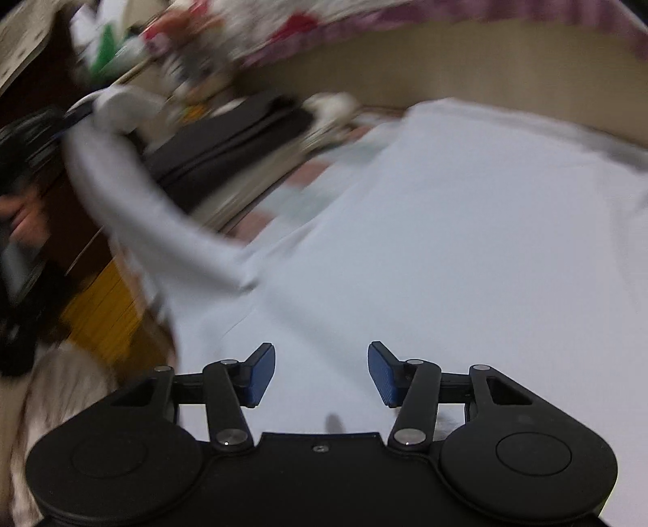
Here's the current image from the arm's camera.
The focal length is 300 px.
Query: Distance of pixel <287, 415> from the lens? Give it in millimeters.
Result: 237 millimeters
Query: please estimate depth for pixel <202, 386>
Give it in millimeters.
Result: 82 millimeters
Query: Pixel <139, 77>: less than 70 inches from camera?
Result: Yes
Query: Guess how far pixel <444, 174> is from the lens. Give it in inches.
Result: 13.1 inches
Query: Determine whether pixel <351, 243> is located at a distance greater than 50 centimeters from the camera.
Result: No
